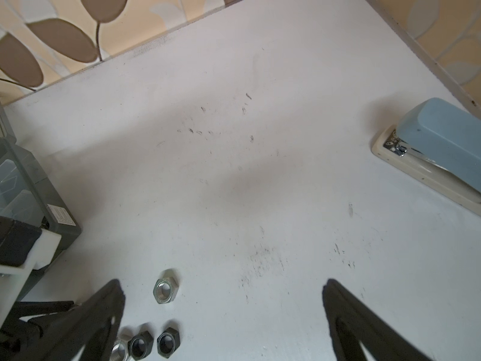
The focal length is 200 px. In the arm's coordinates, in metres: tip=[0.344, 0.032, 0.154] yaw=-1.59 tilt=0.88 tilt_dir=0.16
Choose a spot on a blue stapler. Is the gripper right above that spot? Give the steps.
Blue stapler: pixel (442, 156)
Where the gripper would land: (248, 278)
Offset right in the picture ≈ 0.184 m
Offset up in the picture ≈ 0.100 m
Picture right, in the arm's axes = (cos(yaw), sin(yaw)) = (cos(-1.59), sin(-1.59)) = (-0.019, -1.000)
Picture up, in the arm's axes = (-sin(yaw), cos(yaw)) = (1.000, -0.019)
Move = offset right × picture right + offset up × picture up = 0.184 × (-0.019, -1.000) + 0.100 × (1.000, -0.019) = (0.097, -0.186) m
New position = tip + move = (0.344, 0.032) + (0.097, -0.186) = (0.441, -0.154) m
Distance to move = √(0.097² + (-0.186)²) = 0.210 m
Lined up (within 0.02 m)? 0.210 ≥ 0.02, so no
